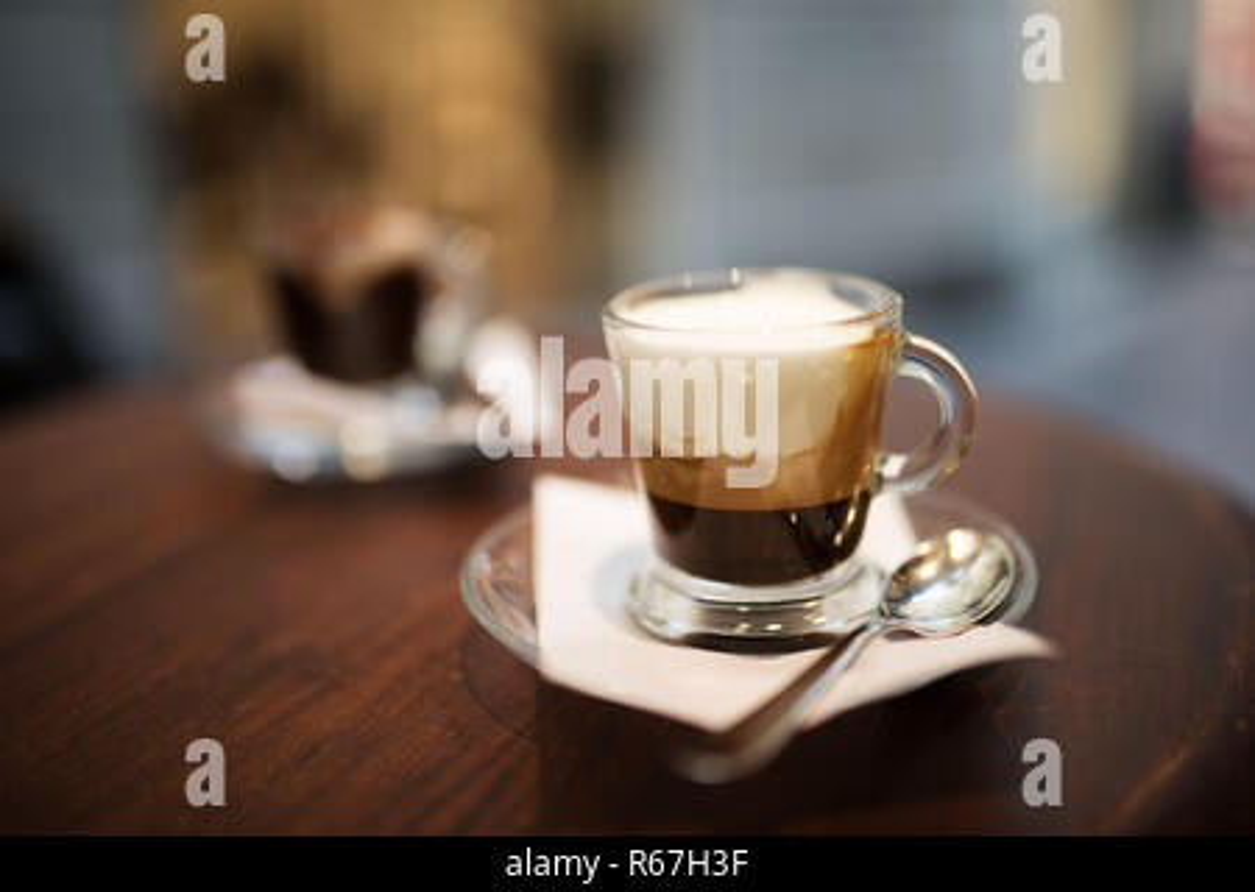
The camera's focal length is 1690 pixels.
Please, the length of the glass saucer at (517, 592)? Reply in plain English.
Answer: I'd say 12.1 centimetres.
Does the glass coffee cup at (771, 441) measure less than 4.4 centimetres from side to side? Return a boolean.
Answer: False
